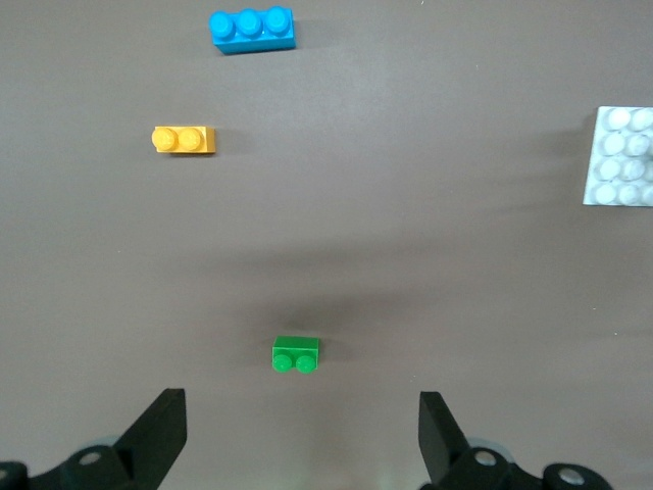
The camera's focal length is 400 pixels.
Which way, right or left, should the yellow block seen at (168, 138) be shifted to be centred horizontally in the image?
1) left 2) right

2

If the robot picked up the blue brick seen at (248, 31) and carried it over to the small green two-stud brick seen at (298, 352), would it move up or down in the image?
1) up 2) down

2

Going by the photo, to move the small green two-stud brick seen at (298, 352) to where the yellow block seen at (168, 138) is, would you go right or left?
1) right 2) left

2

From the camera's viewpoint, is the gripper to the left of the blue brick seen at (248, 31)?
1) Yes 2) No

2

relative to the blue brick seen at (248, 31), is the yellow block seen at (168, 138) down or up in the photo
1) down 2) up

1

